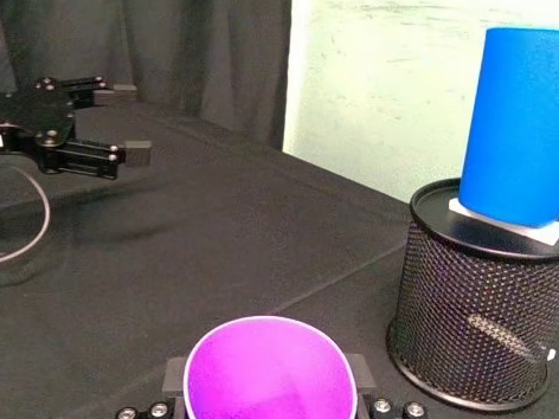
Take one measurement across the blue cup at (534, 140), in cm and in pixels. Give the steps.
Actual span ≈ 8.8 cm
Opposite edges: (516, 231), (558, 28)
Span in pixels = √((558 - 516)² + (231 - 28)²) = 207 px
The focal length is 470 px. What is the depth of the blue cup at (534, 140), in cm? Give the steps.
Depth = focal length × actual span / span in pixels = 470 × 8.8 / 207 = 20.0 cm
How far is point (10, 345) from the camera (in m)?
0.289
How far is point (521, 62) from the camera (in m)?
0.190
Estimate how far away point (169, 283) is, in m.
0.350
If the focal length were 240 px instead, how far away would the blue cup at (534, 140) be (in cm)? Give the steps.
Depth = focal length × actual span / span in pixels = 240 × 8.8 / 207 = 10.2 cm
